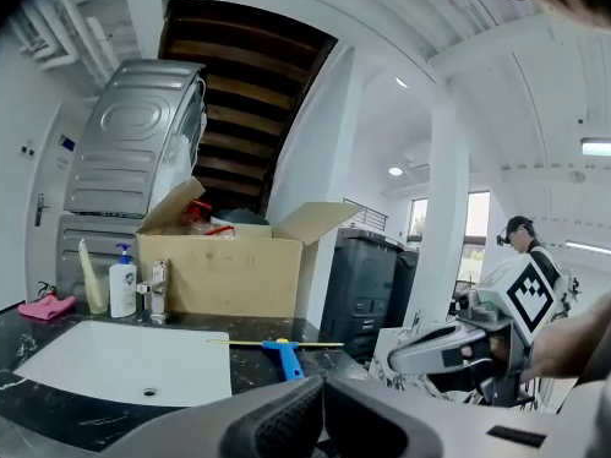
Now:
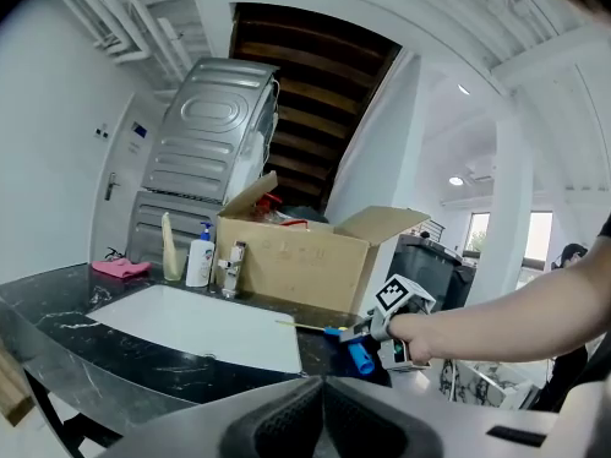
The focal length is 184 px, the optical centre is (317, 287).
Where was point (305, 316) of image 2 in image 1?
[242, 330]
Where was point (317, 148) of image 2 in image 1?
[252, 147]
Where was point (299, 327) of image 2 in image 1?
[234, 345]
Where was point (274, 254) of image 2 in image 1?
[201, 267]
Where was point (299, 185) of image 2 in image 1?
[236, 187]
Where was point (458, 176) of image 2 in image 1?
[397, 166]
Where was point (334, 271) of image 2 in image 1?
[269, 277]
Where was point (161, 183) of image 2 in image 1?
[83, 203]
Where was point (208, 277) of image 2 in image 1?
[135, 303]
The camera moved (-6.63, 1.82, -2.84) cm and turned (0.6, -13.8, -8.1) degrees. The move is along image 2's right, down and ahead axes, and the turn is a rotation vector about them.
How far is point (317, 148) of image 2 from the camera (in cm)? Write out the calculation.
Same point in image 1: (252, 147)
Lens distortion: too large to triangulate
Depth ~ 170.8 cm
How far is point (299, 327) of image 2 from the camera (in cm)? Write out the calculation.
Same point in image 1: (234, 345)
Lens distortion: too large to triangulate
Depth ~ 47.1 cm
